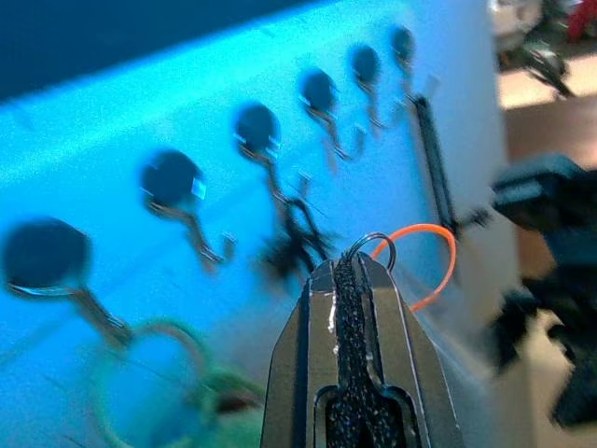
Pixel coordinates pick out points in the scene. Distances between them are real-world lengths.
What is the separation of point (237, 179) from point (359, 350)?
3.27 inches

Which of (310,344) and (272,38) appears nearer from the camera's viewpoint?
(310,344)

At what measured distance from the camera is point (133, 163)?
112 millimetres

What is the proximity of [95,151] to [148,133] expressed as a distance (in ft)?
0.054

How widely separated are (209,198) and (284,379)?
0.076 m

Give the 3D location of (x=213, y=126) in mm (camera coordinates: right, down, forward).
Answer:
(-30, -33, 131)

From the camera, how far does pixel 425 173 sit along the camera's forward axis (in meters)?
0.222

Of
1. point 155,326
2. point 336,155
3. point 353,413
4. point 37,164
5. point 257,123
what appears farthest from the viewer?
point 336,155

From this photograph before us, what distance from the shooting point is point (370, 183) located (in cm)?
19.0

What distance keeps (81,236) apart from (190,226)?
3.3 cm

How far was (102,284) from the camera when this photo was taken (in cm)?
10.7

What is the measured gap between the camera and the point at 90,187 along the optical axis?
0.104m

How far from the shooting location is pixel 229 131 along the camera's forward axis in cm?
13.5

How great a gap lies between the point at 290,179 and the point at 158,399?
0.091 m

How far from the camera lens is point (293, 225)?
0.512ft

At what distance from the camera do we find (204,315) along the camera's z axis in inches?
5.12

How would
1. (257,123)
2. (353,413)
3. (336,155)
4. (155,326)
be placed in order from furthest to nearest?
(336,155)
(257,123)
(155,326)
(353,413)

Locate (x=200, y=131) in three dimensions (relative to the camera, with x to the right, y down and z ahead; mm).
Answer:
(-34, -31, 127)

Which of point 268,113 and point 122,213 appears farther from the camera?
point 268,113

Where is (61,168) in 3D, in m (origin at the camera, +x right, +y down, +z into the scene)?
(-0.063, -0.014, 0.100)

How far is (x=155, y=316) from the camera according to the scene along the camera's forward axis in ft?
0.387

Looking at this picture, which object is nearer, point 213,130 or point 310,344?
point 310,344

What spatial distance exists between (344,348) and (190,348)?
7.1 centimetres
